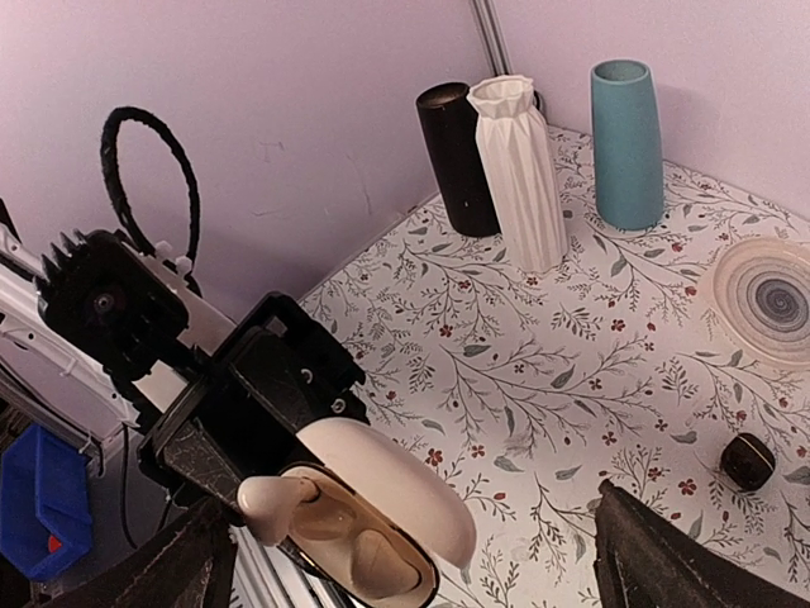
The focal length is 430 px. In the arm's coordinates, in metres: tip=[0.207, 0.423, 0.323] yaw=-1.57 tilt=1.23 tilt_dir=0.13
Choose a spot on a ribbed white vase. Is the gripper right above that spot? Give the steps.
Ribbed white vase: at (513, 142)
Going straight down, the gripper lands at: (412, 522)
Offset right in the image ≈ 0.074 m
Offset up in the image ≈ 0.367 m
Image right, in the arm's axes = (cos(yaw), sin(yaw)) = (cos(-1.57), sin(-1.57)) = (0.001, -1.000)
Image up, in the arm's axes = (-sin(yaw), cos(yaw)) = (1.000, 0.001)
Move = offset right × image right + offset up × image up = 0.074 × (0.001, -1.000) + 0.367 × (1.000, 0.001) = (0.367, -0.074) m
New position = tip + move = (0.207, 0.423) + (0.367, -0.074) = (0.574, 0.349) m
Distance to move = √(0.367² + (-0.074)²) = 0.374 m
Lined up (within 0.02 m)? 0.374 ≥ 0.02, so no
